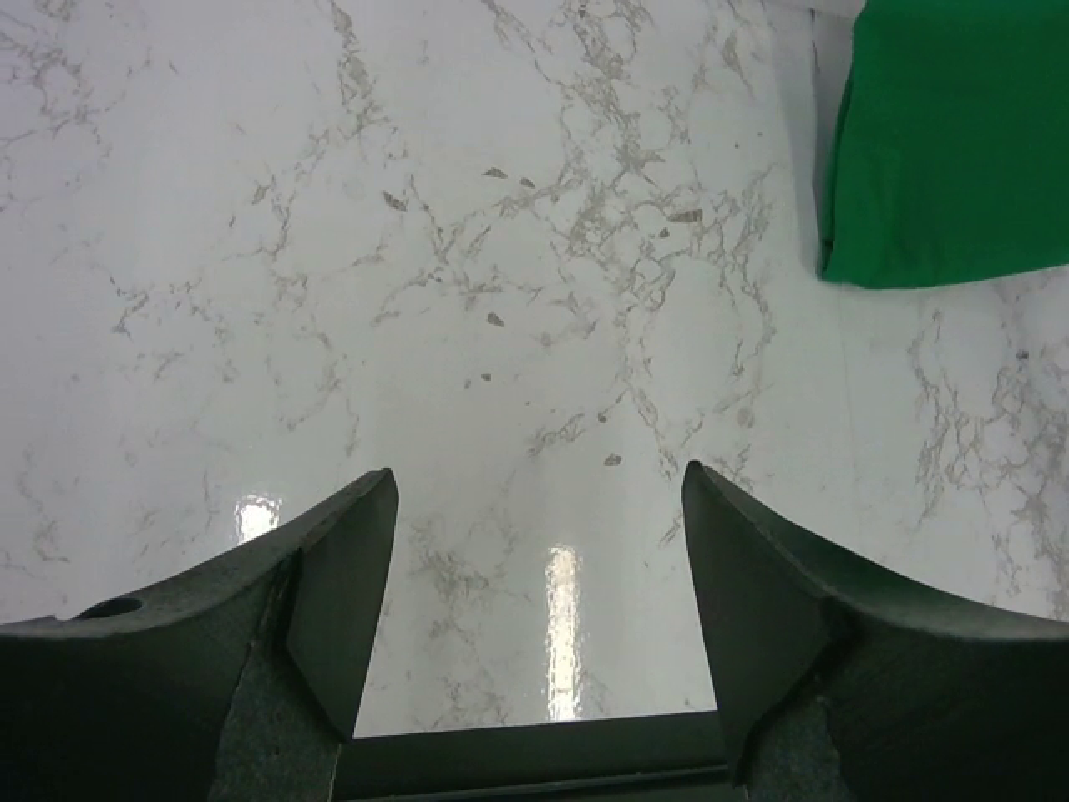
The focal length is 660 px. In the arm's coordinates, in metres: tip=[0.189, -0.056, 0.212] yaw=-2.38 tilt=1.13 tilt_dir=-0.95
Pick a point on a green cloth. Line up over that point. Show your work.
Green cloth: at (947, 174)
Spot straight below the gripper: (436, 526)
Offset right in the picture ≈ 0.287 m
Offset up in the picture ≈ 0.203 m
Picture right, in the arm's axes = (cos(yaw), sin(yaw)) = (cos(-2.38), sin(-2.38)) = (-0.724, -0.690)
Picture up, in the arm's axes = (-sin(yaw), cos(yaw)) = (0.690, -0.724)
Move = offset right × picture right + offset up × picture up = 0.287 × (-0.724, -0.690) + 0.203 × (0.690, -0.724) = (-0.068, -0.345) m
New position = tip + move = (0.189, -0.056) + (-0.068, -0.345) = (0.121, -0.401) m
Distance to move = √((-0.068)² + (-0.345)²) = 0.352 m
Lined up to begin with (within 0.02 m)? 0.352 ≥ 0.02, so no
